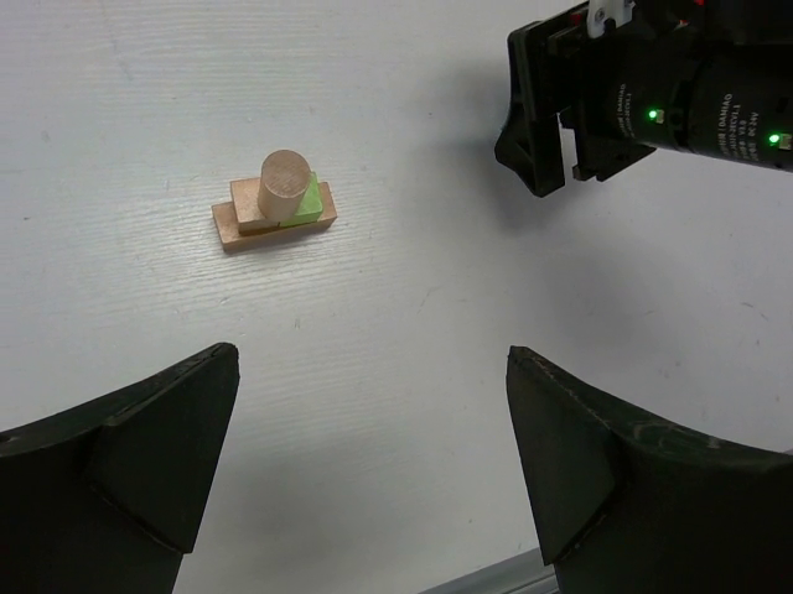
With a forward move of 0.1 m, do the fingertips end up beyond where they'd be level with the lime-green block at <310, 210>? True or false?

false

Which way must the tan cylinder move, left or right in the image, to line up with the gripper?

right

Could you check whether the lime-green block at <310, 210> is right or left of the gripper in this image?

left

